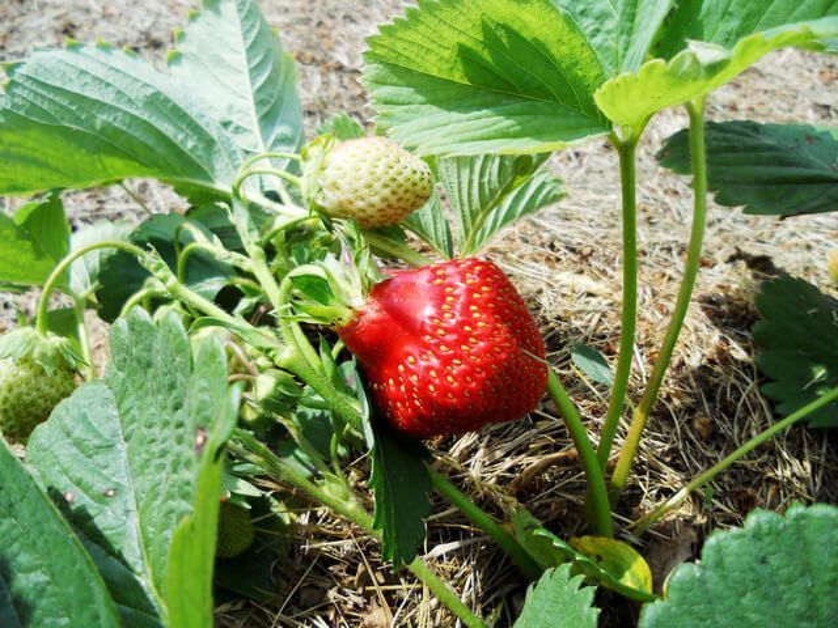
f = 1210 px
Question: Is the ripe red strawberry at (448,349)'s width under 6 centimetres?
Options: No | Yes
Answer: Yes

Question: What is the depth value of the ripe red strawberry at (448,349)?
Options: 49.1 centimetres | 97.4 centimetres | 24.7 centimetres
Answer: 24.7 centimetres

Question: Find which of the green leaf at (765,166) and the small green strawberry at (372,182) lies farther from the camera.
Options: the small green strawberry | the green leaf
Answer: the green leaf

